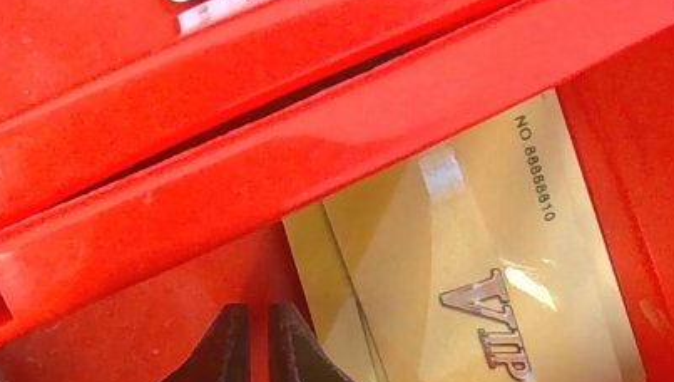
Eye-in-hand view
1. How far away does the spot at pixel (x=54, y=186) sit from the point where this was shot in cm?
7.3
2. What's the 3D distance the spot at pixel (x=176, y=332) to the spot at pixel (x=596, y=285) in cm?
9.7
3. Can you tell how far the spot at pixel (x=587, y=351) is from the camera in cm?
17.3
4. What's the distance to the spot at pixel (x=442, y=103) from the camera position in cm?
8.3
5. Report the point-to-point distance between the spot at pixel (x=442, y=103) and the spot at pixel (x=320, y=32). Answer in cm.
1.6
